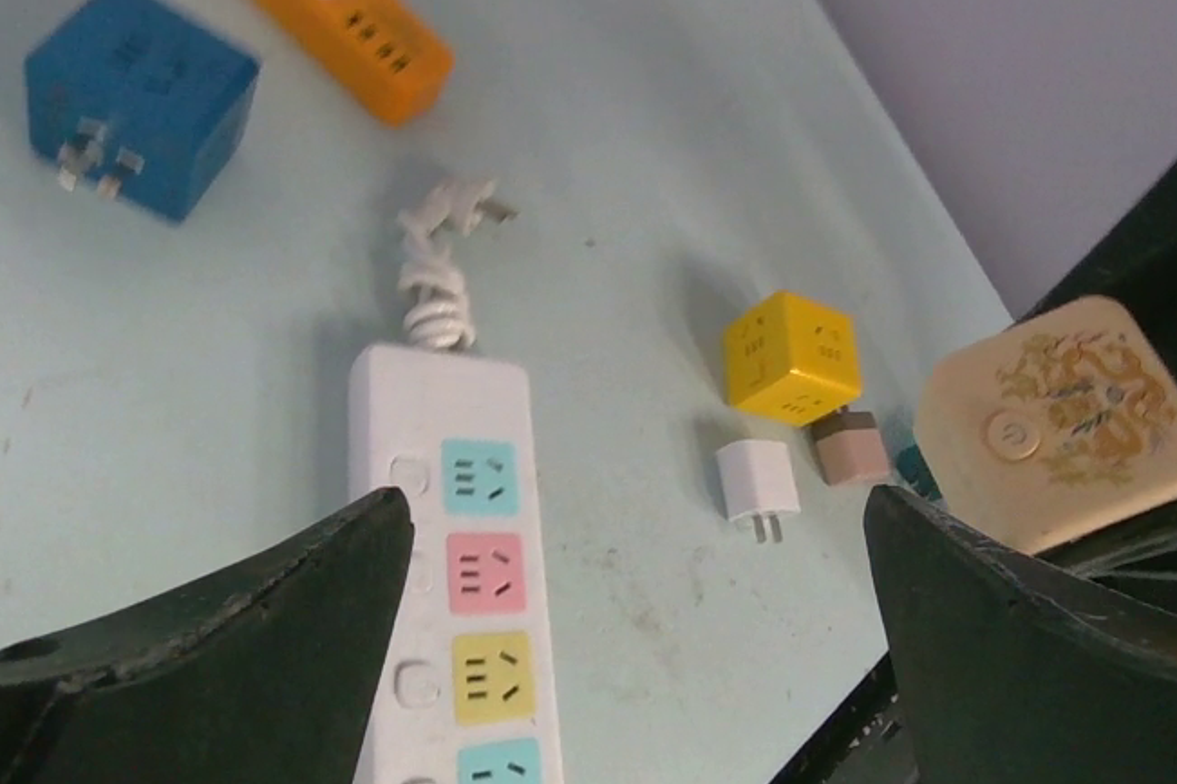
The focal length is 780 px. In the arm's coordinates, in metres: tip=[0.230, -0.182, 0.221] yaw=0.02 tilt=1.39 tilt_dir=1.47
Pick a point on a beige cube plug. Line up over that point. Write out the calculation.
Beige cube plug: pixel (1062, 436)
Going straight down, the gripper lands at: (352, 660)
Gap right in the image: about 0.115 m
Gap up in the image: about 0.032 m
Image right, in the arm's axes = (cos(yaw), sin(yaw)) = (cos(0.02), sin(0.02)) = (1.000, 0.020)
Image up, in the arm's axes = (-sin(yaw), cos(yaw)) = (-0.020, 1.000)
Move = gap right * image right + gap up * image up = 0.115 * (1.000, 0.020) + 0.032 * (-0.020, 1.000) = (0.114, 0.034) m
New position = tip + move = (0.230, -0.182) + (0.114, 0.034) = (0.344, -0.148) m
Distance to move = sqrt(0.114^2 + 0.034^2) = 0.119 m
Lined up before moving (within 0.02 m)? 0.119 >= 0.02, so no
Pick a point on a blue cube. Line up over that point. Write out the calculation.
Blue cube: pixel (140, 84)
Going straight down, the gripper lands at: (352, 660)
Gap right in the image: about -0.127 m
Gap up in the image: about 0.191 m
Image right, in the arm's axes = (cos(yaw), sin(yaw)) = (cos(0.02), sin(0.02)) = (1.000, 0.020)
Image up, in the arm's axes = (-sin(yaw), cos(yaw)) = (-0.020, 1.000)
Move = gap right * image right + gap up * image up = -0.127 * (1.000, 0.020) + 0.191 * (-0.020, 1.000) = (-0.131, 0.188) m
New position = tip + move = (0.230, -0.182) + (-0.131, 0.188) = (0.099, 0.006) m
Distance to move = sqrt((-0.131)^2 + 0.188^2) = 0.229 m
Lined up before moving (within 0.02 m)? 0.229 >= 0.02, so no
